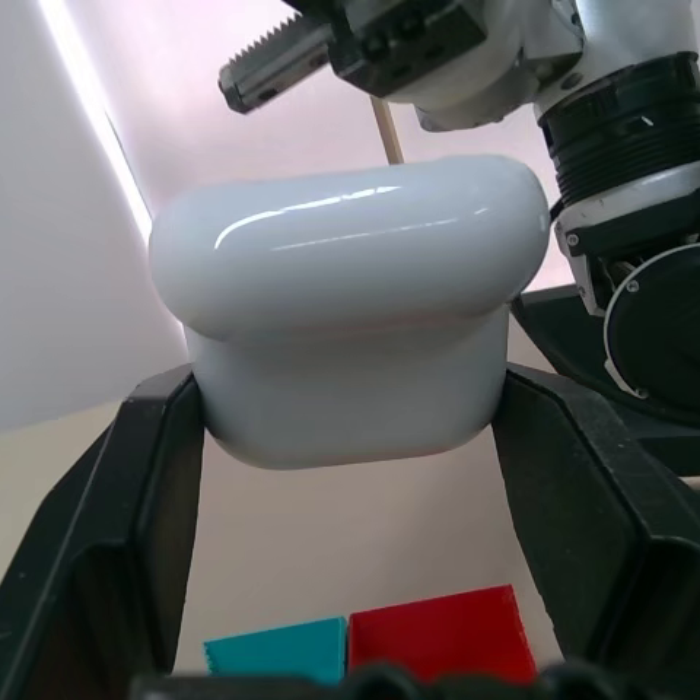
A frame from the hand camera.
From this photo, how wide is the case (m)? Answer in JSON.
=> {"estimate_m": 0.045}
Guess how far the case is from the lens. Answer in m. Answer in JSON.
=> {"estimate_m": 0.071}
